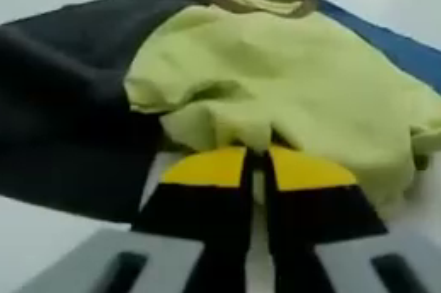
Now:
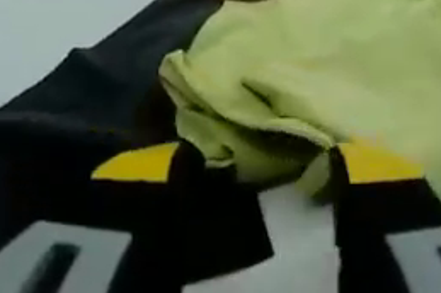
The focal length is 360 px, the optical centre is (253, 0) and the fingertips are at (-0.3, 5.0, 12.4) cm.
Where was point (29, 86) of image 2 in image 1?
[25, 17]
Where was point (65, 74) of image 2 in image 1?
[56, 19]
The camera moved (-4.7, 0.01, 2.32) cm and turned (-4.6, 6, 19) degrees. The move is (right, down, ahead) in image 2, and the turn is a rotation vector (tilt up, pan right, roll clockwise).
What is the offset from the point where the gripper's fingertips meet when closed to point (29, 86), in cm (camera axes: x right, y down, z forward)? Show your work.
In image 1: (25, 17)
Lens distortion: too large to triangulate
Depth by eye ~ 21.1 cm
Right of the camera ~ -15.7 cm
Down from the camera ~ 6.0 cm
From the fingertips = (right, down, depth) - fingertips = (-15.7, 6.0, 21.1) - (-0.3, 5.0, 12.4) = (-15.4, 1.0, 8.7) cm
Between the fingers? no
